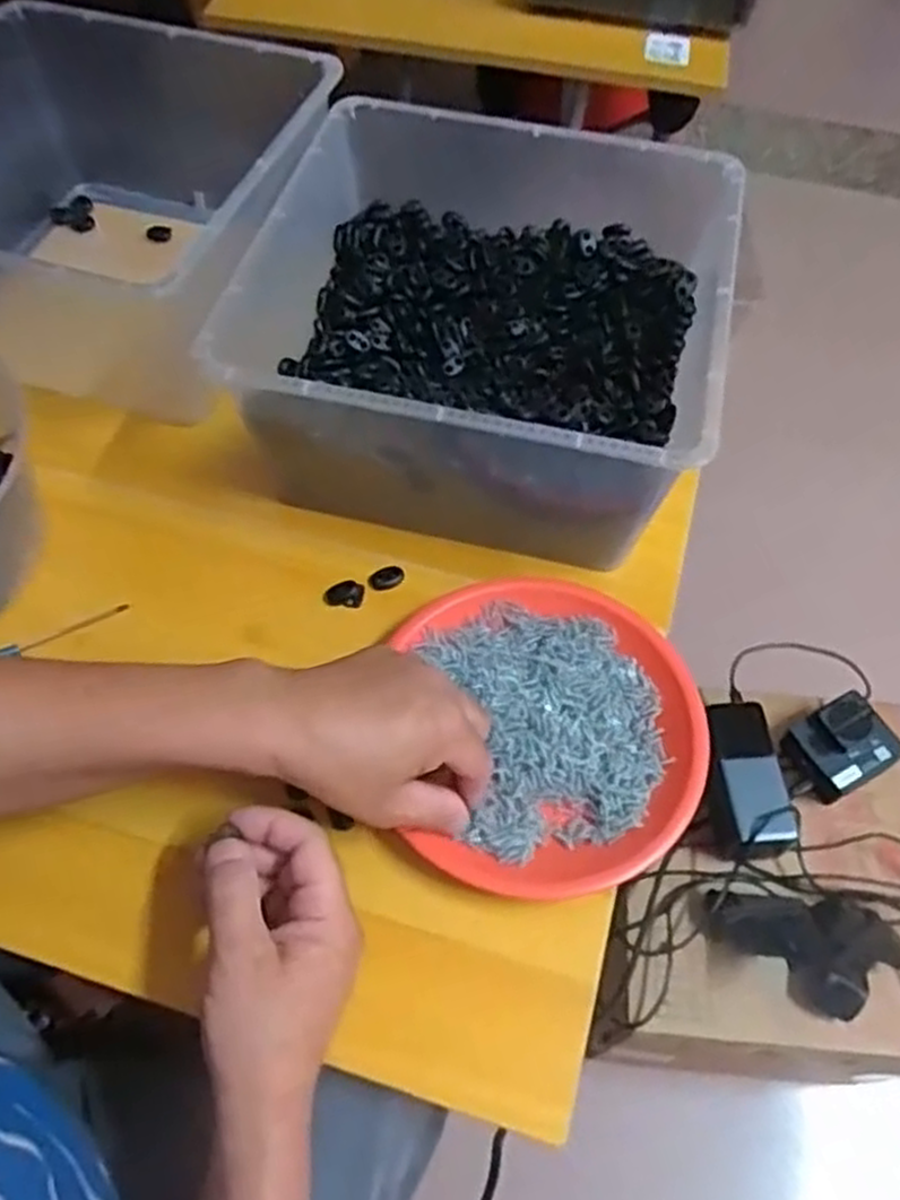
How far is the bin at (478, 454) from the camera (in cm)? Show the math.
Edges: (197, 338), (721, 418)
Real size ≈ 36.9 cm
Apparent size = √((721 − 197)² + (418 − 338)²) = 530 px
Focal length ≈ 860 px
Depth = focal length × real size ÷ apparent size = 860 × 36.9 ÷ 530 = 59.9 cm
